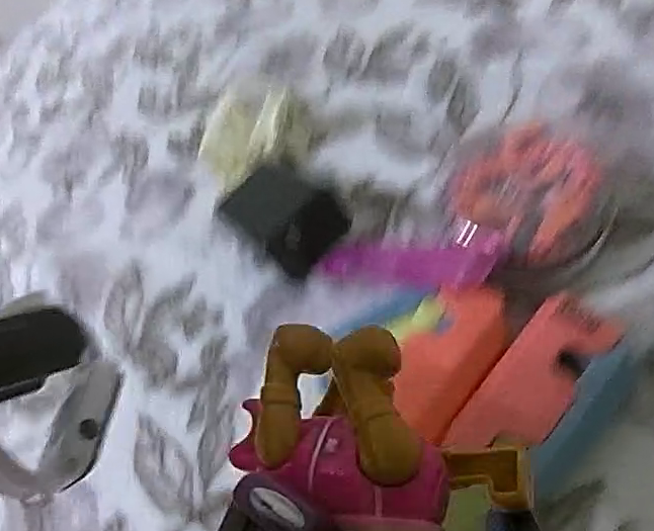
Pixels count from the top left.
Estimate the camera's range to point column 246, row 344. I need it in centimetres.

27.4 cm.

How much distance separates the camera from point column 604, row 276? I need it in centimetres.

22.4 cm.

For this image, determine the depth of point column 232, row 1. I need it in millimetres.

471 mm.

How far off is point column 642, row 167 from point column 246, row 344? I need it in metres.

0.191 m.

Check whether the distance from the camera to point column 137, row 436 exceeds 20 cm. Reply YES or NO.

YES.

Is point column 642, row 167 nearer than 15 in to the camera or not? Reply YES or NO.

YES.

